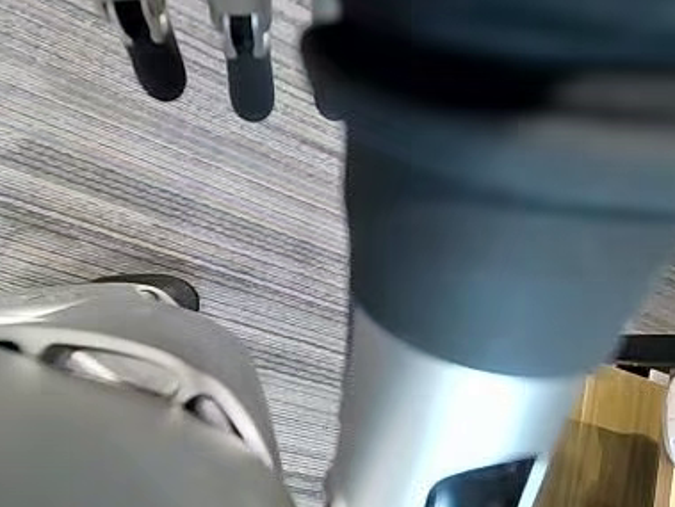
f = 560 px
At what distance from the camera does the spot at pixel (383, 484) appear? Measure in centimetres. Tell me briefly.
The spot at pixel (383, 484) lies at roughly 7.3 centimetres from the camera.

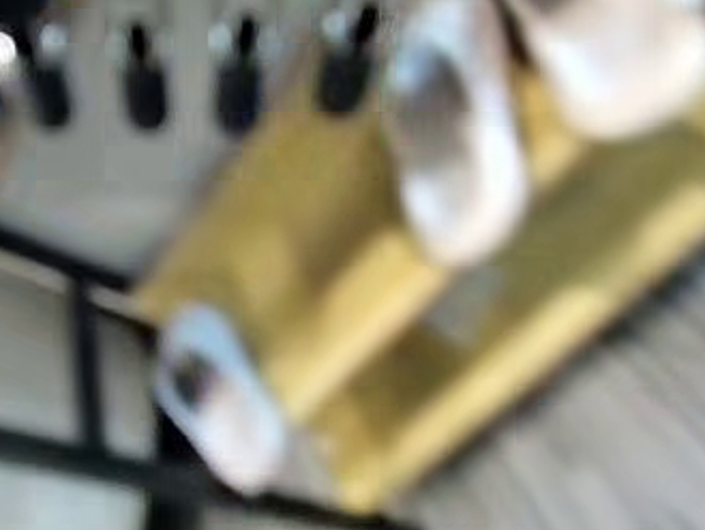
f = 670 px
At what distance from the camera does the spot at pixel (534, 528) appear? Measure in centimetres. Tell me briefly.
The spot at pixel (534, 528) lies at roughly 82.3 centimetres from the camera.

